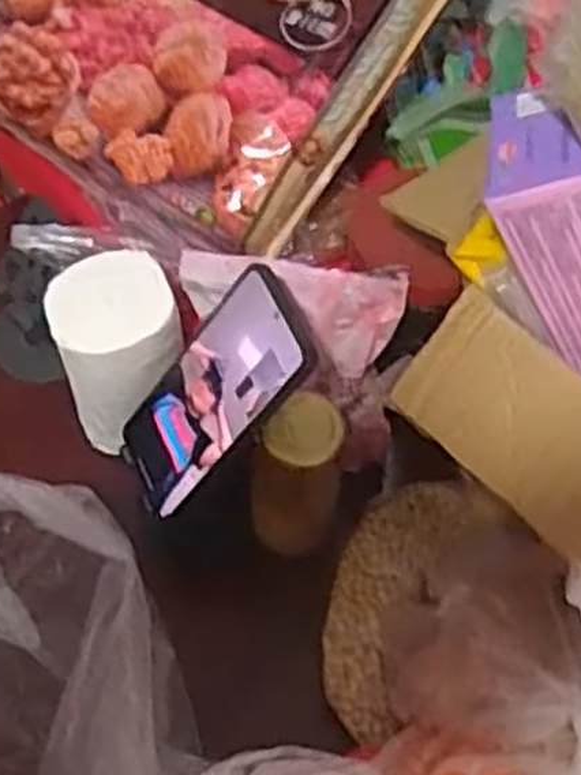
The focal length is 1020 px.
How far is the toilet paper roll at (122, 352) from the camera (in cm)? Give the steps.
Edges: (61, 271), (120, 452)
Real size ~ 12.7 cm
Apparent size = sqrt((120 - 61)**2 + (452 - 271)**2) = 190 px
Distance from the camera = focal length * real size / apparent size = 1020 * 12.7 / 190 = 68.2 cm
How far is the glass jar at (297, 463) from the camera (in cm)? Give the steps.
Edges: (303, 389), (286, 556)
Real size ~ 10.5 cm
Apparent size = sqrt((303 - 286)**2 + (556 - 389)**2) = 168 px
Distance from the camera = focal length * real size / apparent size = 1020 * 10.5 / 168 = 63.8 cm
